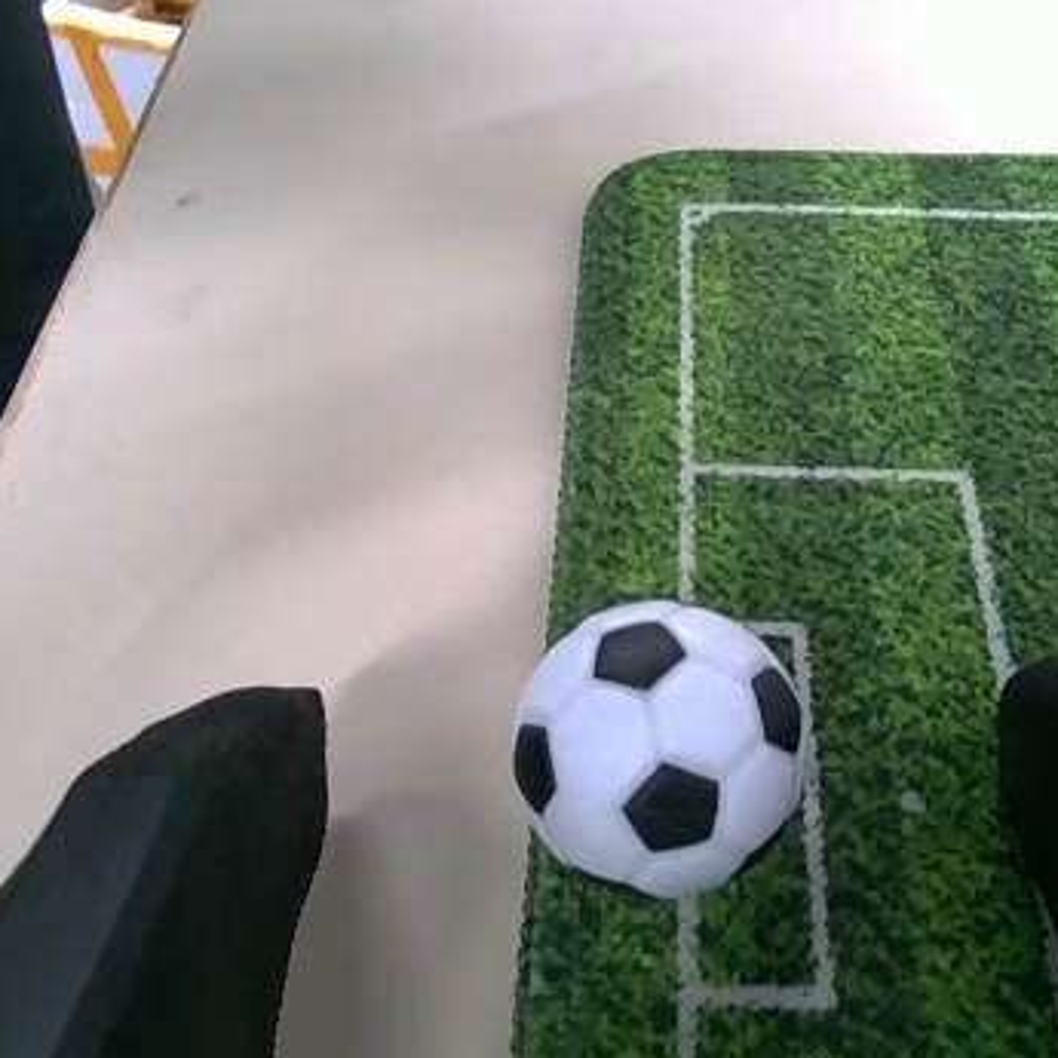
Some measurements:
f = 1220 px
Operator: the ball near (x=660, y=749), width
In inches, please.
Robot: 0.8 inches
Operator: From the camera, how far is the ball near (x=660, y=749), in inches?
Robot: 3.4 inches
